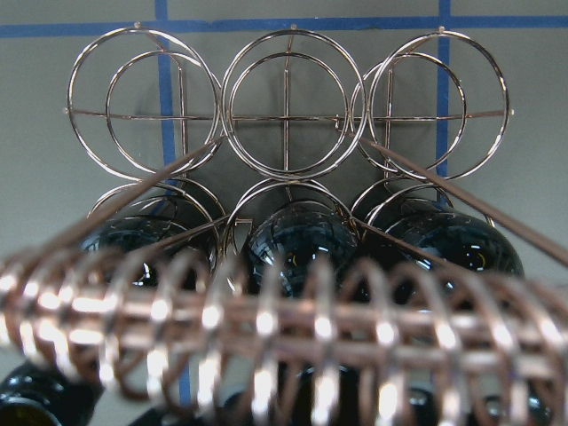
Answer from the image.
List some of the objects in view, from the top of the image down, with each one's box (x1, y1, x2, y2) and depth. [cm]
metal wire bottle rack: [0, 25, 568, 425]; 11.8 cm
dark glass bottle: [359, 197, 524, 304]; 19.7 cm
dark glass bottle: [244, 201, 358, 297]; 21.0 cm
dark glass bottle: [0, 362, 102, 426]; 11.1 cm

